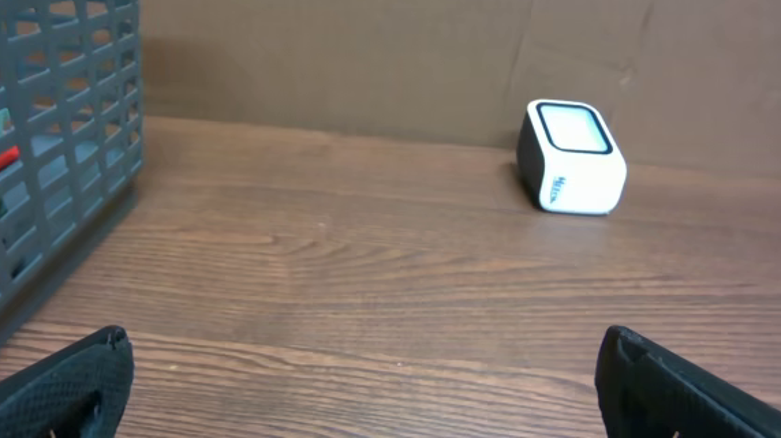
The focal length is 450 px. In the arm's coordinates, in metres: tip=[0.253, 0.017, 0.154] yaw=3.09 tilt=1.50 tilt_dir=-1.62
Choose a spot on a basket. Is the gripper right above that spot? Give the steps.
Basket: pixel (33, 108)
Spot straight below the gripper: below the image
Offset right in the image ≈ -0.193 m
Offset up in the image ≈ 0.186 m
Image right, in the arm's axes = (cos(yaw), sin(yaw)) = (cos(3.09), sin(3.09)) = (-0.999, 0.052)
Image up, in the arm's axes = (-sin(yaw), cos(yaw)) = (-0.052, -0.999)
Move = offset right * image right + offset up * image up = -0.193 * (-0.999, 0.052) + 0.186 * (-0.052, -0.999) = (0.183, -0.196) m
New position = tip + move = (0.253, 0.017) + (0.183, -0.196) = (0.436, -0.179) m
Distance to move = sqrt(0.183^2 + (-0.196)^2) = 0.268 m
Lined up (within 0.02 m)? 0.268 >= 0.02, so no
